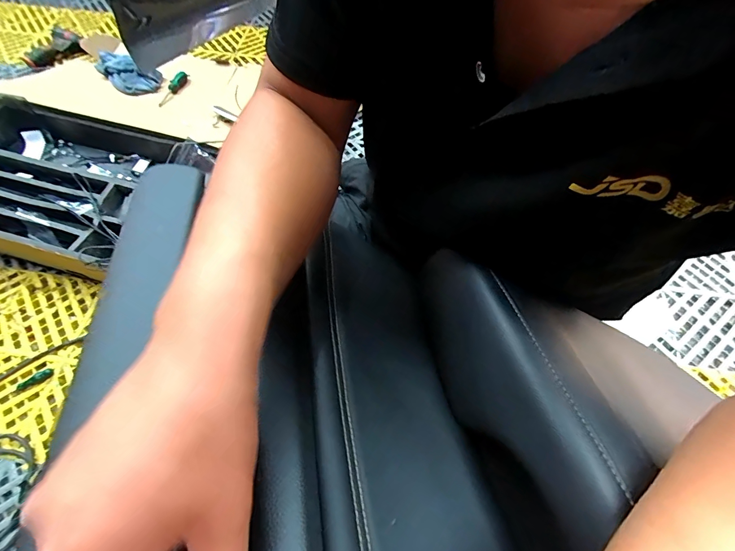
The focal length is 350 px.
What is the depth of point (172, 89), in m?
1.207
